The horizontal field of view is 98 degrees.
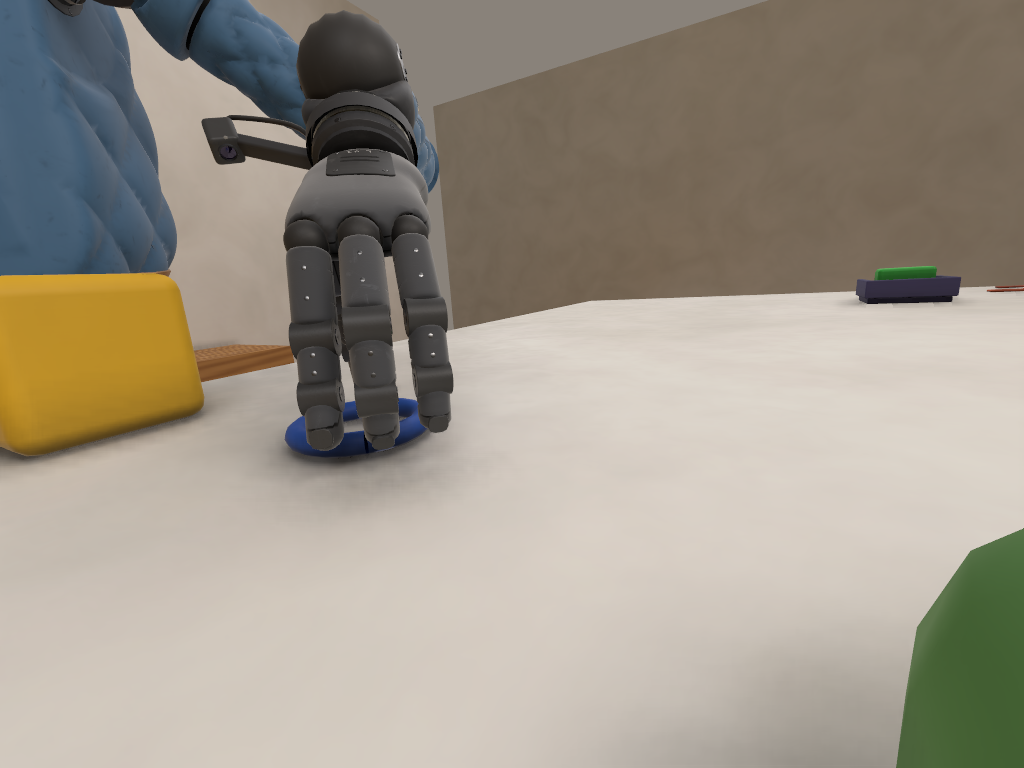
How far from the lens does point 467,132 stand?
4.861 m

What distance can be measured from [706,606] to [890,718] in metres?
0.036

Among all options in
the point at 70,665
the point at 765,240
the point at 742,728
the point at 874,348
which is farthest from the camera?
the point at 765,240

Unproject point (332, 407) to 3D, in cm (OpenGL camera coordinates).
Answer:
(-7.6, -1.0, -18.8)

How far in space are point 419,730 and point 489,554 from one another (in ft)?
0.179

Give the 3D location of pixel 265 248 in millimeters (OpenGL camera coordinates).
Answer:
(-1330, 731, -2402)

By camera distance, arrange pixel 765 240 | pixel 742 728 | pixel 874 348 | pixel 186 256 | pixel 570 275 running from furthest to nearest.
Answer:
pixel 570 275
pixel 765 240
pixel 186 256
pixel 874 348
pixel 742 728

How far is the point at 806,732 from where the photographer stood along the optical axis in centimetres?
7.8

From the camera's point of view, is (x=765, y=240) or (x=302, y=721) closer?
(x=302, y=721)

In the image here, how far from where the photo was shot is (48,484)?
0.211m

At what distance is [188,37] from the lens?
464 mm

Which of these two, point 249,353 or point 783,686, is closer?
point 783,686

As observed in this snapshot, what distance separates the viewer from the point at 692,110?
3.797 m

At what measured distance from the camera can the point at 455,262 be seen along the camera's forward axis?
532.2cm

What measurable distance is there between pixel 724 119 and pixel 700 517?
4.535 m

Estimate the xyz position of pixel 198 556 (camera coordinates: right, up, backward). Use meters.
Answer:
(-0.101, -0.056, -0.144)

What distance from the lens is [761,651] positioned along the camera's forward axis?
0.095 metres

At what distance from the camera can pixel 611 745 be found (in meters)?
0.078

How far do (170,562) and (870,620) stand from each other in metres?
0.194

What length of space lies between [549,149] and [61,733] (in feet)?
16.490

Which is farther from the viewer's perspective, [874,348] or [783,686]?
[874,348]

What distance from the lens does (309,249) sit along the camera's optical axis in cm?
19.2

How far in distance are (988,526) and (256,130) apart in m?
2.975
